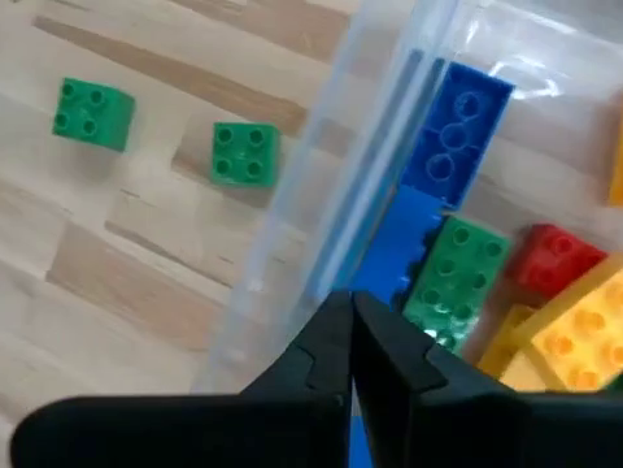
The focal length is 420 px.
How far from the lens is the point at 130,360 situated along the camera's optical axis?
245mm

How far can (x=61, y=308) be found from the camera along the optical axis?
0.25 metres

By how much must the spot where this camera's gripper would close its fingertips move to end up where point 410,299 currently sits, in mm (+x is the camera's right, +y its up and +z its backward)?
(36, -13, -92)

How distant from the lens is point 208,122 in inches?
9.41

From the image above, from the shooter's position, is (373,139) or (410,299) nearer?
(410,299)

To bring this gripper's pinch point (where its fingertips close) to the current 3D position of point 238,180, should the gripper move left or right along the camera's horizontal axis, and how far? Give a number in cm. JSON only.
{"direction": "left", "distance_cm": 4.9}

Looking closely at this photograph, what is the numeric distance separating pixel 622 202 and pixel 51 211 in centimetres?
31.0

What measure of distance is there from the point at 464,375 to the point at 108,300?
0.23 metres

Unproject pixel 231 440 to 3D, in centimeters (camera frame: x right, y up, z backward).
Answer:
(-0.7, -1.8, -3.6)

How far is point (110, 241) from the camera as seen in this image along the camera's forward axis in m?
0.25

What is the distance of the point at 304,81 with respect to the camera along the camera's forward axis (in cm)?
23.3

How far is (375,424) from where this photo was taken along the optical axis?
80 mm

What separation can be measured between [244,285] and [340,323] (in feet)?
0.53

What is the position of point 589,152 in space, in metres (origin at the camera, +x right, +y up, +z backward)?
(0.145, 0.042, -0.217)

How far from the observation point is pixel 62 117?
0.743 ft

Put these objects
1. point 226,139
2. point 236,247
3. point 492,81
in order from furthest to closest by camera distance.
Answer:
point 236,247, point 226,139, point 492,81

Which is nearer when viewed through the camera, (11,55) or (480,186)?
(480,186)

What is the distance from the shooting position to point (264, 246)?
236mm

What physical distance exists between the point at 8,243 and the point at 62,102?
0.09 meters

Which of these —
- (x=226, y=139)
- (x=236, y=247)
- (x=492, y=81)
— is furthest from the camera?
(x=236, y=247)

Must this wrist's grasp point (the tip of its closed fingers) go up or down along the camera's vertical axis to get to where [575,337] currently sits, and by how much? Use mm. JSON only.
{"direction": "down", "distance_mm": 25}

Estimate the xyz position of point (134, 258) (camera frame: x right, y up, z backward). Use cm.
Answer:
(-10.3, -1.4, -24.4)

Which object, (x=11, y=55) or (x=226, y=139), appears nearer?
(x=226, y=139)

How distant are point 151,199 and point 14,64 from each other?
119 millimetres

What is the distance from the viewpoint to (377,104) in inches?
9.00

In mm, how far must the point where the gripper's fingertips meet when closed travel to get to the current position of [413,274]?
102
